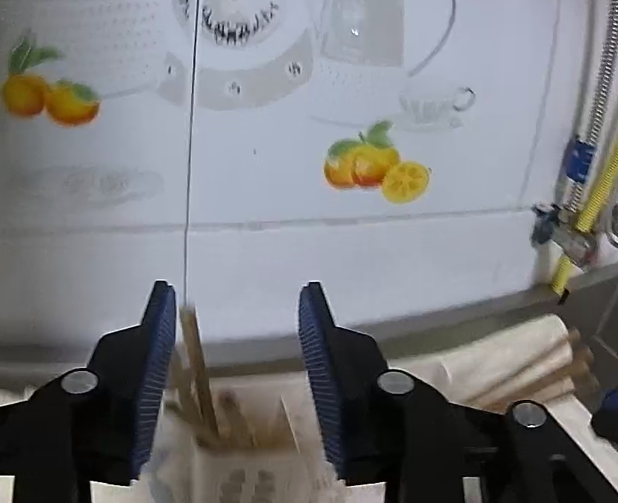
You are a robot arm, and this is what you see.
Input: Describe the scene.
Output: Two black gripper fingers with ribbed pads reach toward a light-coloured holder with thin wooden sticks in it, and more sticks lie on a pale cloth or wrapping to the right. Behind them is a white tiled wall decorated with orange fruit and grey kitchen motifs. A metal hose and a yellow pipe run down the wall at the right.
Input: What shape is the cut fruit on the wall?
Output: Roughly round
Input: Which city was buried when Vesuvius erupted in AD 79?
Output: Pompeii was buried by the eruption of Vesuvius in AD 79, along with nearby towns such as Herculaneum.
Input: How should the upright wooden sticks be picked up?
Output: Close the gripper gently around one stick and lift it straight up so the holder doesn't tip.
Input: Give the 3D distance separating the chopsticks seen at (198,380) and point (244,492). Report lengths in centimetres.
Output: 12.7 cm or so.
Input: Which is further off, point (447,230) or point (525,442)?
Output: I think point (447,230).
Input: What's the camera depth reading for the chopsticks seen at (198,380)? Report lengths in centimetres.
Output: 21.3 cm.
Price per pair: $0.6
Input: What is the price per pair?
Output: The price is $0.6 per pair.
